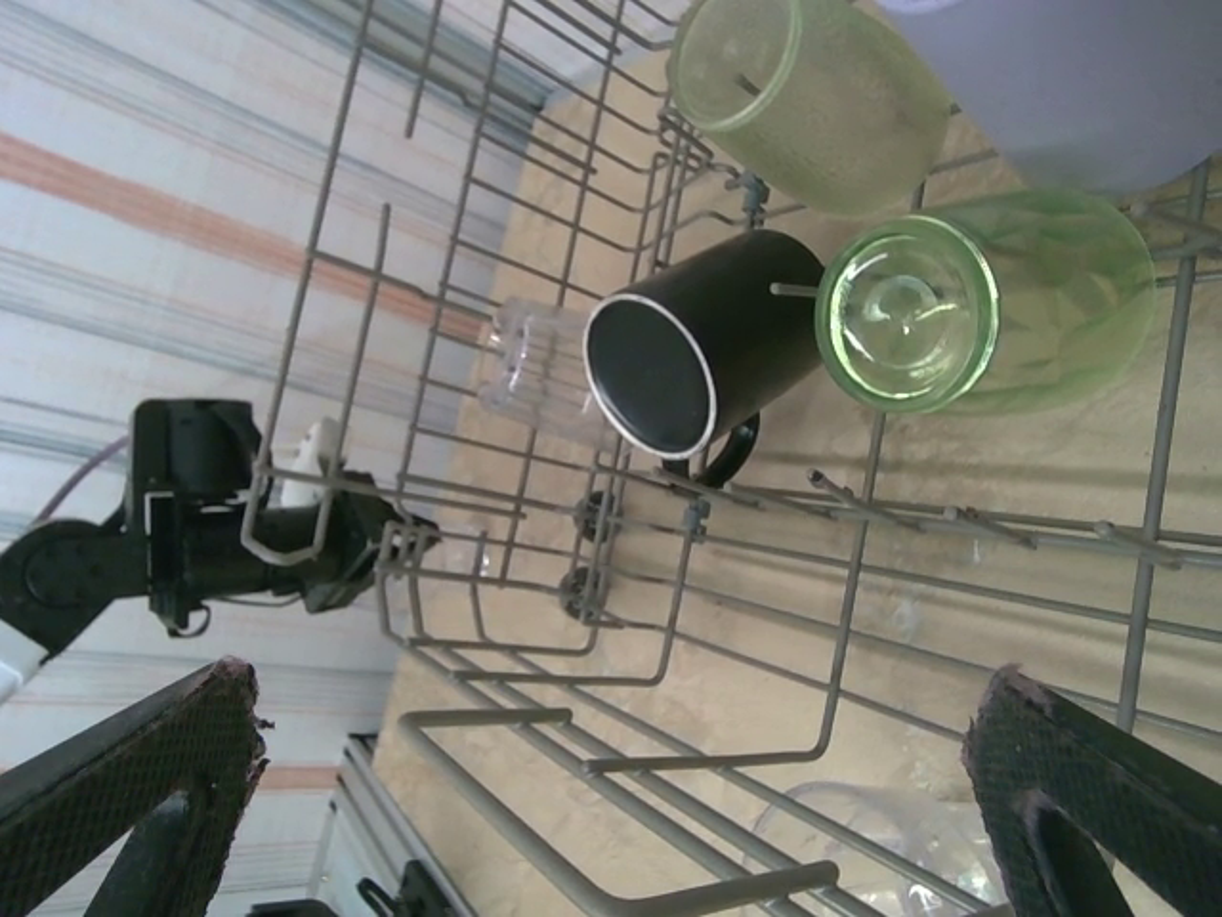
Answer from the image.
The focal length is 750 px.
Q1. Would a 5 cm slot accommodate the black mug at (694, 344) widthwise? Reply YES or NO.
A1. NO.

Q2. Measure longest side of the black mug at (694, 344). Report lengths in centimetres. Roughly is fine.
A2. 12 cm.

Q3. How far is the dish rack at (613, 591) from me, looking through this camera (centimetres)? Roughly is fine.
A3. 51 cm.

Q4. Next, the distance between the dish rack at (613, 591) and the black mug at (694, 344). Report lengths in centimetres. Roughly is fine.
A4. 25 cm.

Q5. How far into the scene is the black mug at (694, 344), counting from the camera (centimetres)? Roughly is fine.
A5. 31 cm.

